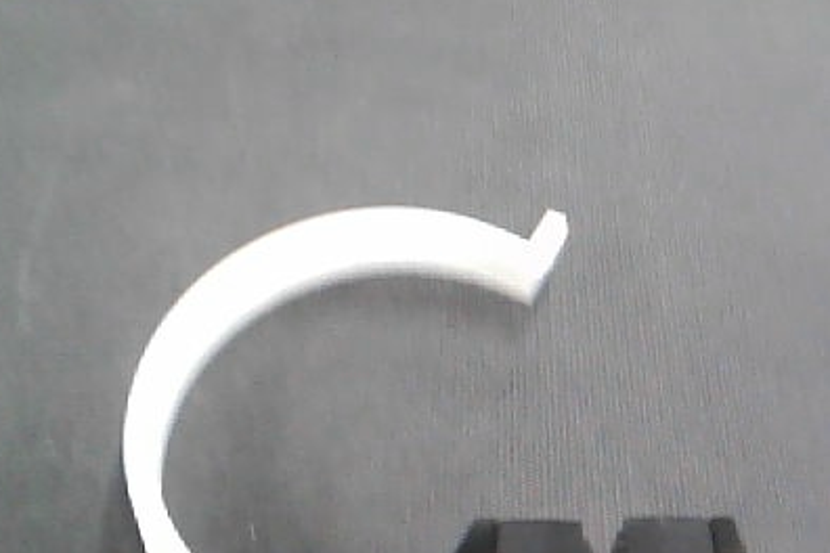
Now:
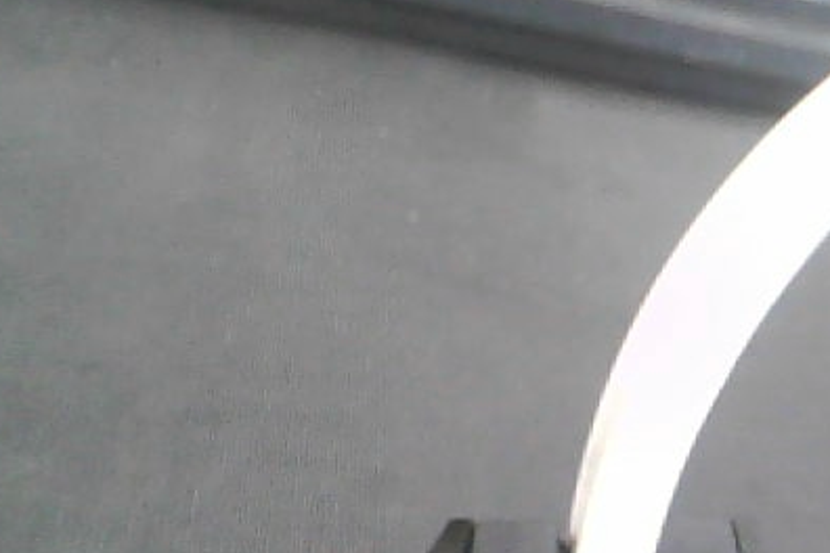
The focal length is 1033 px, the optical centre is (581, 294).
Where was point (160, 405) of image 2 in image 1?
[273, 40]
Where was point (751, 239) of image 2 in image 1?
moved
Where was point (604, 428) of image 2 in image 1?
moved
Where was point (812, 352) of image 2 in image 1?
out of view
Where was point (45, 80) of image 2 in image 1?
out of view
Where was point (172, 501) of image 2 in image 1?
[297, 157]
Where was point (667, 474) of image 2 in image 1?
moved
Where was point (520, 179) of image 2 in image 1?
out of view
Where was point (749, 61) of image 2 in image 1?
out of view
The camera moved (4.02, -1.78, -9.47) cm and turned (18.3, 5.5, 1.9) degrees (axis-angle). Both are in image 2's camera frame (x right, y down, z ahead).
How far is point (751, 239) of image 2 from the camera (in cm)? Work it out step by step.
Match in image 1: it moved, so can't triangulate
Depth by eye ~ 9.4 cm
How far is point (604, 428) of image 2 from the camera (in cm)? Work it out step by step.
Match in image 1: it moved, so can't triangulate
Depth by eye ~ 10.2 cm
